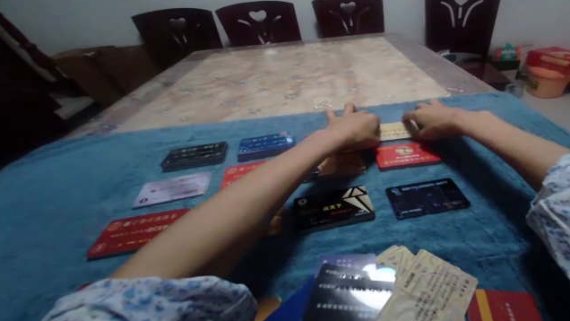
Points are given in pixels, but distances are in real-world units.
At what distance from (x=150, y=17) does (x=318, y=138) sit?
186.6 cm

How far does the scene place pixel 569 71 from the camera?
1.314 metres

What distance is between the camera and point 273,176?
10.04 inches

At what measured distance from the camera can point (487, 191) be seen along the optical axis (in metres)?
0.304

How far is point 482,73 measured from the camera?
4.637 feet

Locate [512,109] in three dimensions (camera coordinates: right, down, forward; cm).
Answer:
(40.2, -11.2, 41.2)

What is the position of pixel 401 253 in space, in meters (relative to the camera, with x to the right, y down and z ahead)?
(0.111, 0.117, 0.277)

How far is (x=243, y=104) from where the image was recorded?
689 millimetres

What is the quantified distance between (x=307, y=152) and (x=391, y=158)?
0.154 m

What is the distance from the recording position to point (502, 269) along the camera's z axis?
0.240 m

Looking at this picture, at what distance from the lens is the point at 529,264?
0.235m

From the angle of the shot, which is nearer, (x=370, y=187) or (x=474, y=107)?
(x=370, y=187)

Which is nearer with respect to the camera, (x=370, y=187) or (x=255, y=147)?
(x=370, y=187)

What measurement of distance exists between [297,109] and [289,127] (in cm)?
10.2

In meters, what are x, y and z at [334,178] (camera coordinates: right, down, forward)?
(0.066, 0.032, 0.383)

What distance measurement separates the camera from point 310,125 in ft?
1.683

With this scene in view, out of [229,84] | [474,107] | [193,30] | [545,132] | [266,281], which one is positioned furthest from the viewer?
[193,30]

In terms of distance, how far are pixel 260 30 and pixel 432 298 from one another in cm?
177.4

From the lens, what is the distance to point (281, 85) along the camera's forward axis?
744 millimetres

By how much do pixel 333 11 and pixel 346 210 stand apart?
1.637 metres

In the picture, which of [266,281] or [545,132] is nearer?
[266,281]

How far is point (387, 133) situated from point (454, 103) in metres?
0.182

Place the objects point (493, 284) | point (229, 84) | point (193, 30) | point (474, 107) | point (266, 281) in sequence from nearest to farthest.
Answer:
point (493, 284) < point (266, 281) < point (474, 107) < point (229, 84) < point (193, 30)
